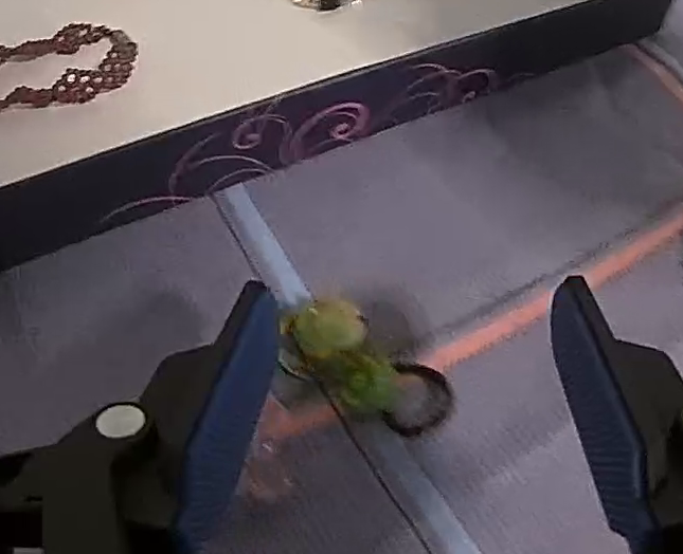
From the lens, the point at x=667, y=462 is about 75 millimetres away.
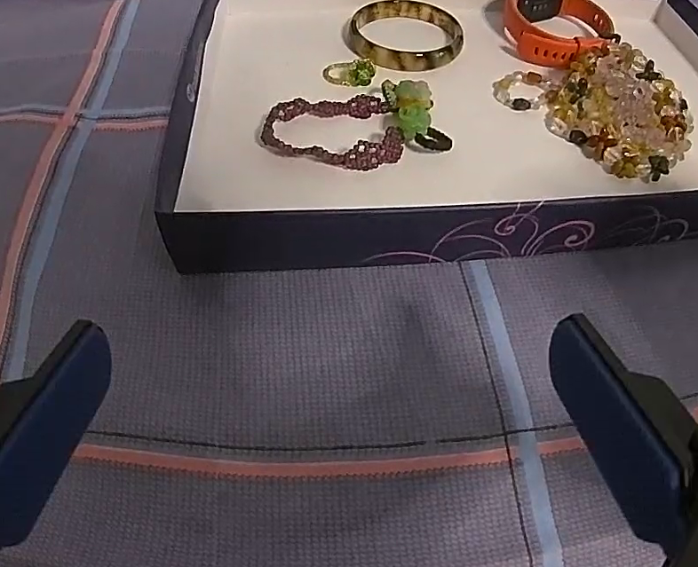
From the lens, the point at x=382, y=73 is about 252 millimetres away.
